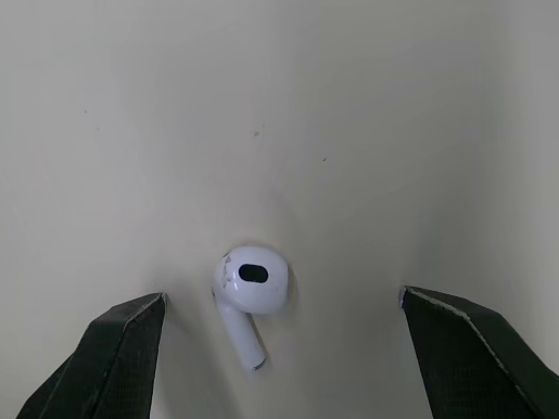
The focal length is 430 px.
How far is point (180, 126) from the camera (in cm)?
9.3
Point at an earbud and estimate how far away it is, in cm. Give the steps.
Location: (251, 281)
Edge pixels: (218, 308), (280, 308)
Size in pixels = 280 - 218 = 62 px
Actual size ≈ 1.5 cm
Depth = focal length · actual size / size in pixels = 430 · 1.5 / 62 = 10.4 cm
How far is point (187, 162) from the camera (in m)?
0.094
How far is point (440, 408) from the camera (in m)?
0.084
